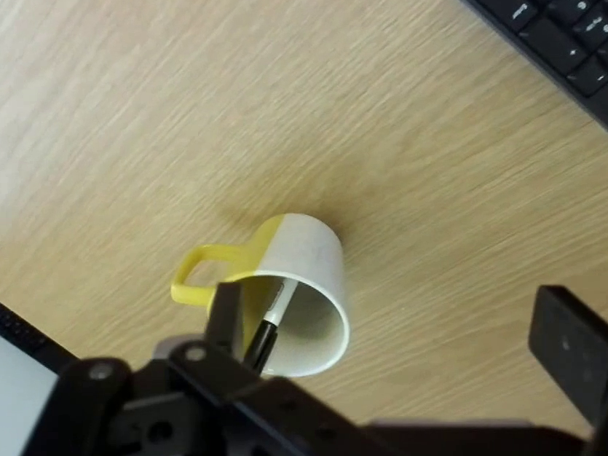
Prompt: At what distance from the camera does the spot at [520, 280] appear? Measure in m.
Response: ~0.430 metres

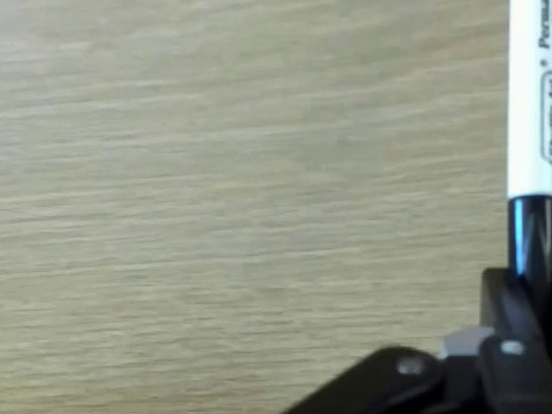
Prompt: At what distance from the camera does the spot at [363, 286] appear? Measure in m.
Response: ~0.228 metres

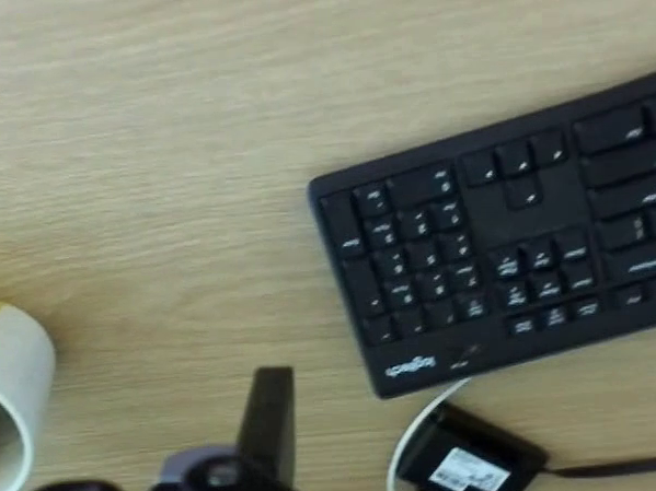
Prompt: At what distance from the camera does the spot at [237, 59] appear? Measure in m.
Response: ~0.433 metres

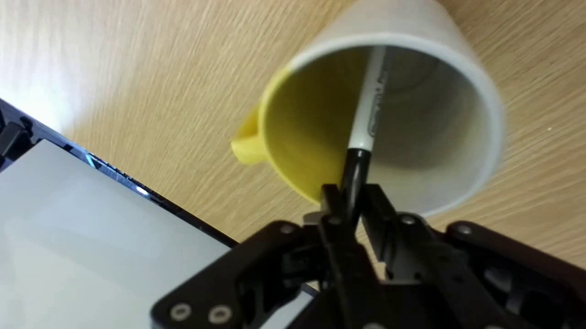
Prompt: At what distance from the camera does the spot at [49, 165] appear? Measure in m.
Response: ~0.543 metres

